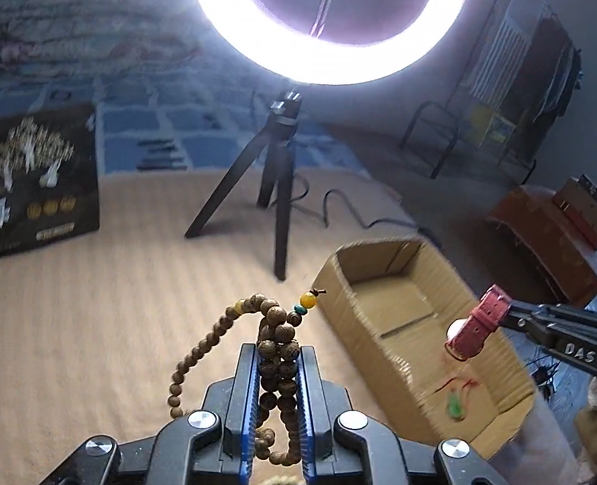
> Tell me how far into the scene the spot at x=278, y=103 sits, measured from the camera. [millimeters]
The camera is 306 mm from the spot at x=278, y=103.
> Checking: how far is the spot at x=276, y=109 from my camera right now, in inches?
I'd estimate 12.0 in.
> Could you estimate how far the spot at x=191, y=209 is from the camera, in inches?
That's 16.7 in.
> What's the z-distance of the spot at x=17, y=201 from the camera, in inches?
9.9 in from the camera.
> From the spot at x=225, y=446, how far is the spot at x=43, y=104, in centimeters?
Best guess: 83.2 cm.
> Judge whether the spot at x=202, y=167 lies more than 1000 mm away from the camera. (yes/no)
No.
